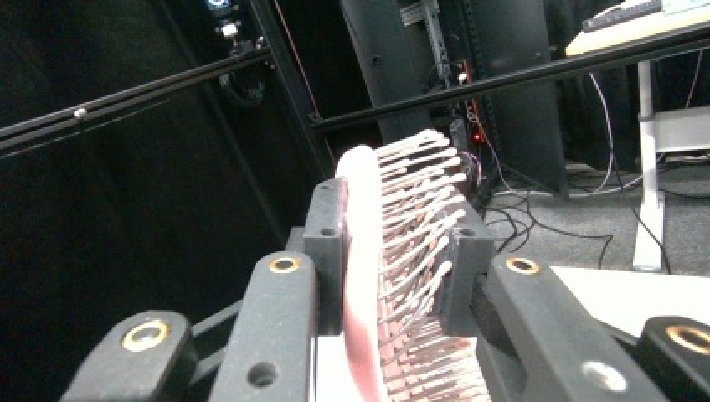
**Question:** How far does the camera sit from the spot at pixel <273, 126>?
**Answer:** 4.6 ft

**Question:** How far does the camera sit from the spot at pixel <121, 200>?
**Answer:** 3.3 ft

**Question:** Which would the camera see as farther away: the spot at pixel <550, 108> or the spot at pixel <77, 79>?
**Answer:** the spot at pixel <550, 108>

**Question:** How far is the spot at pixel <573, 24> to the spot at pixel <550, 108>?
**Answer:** 1.5 ft

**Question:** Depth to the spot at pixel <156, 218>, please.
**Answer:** 3.5 ft

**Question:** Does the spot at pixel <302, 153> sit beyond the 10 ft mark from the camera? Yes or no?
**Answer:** no

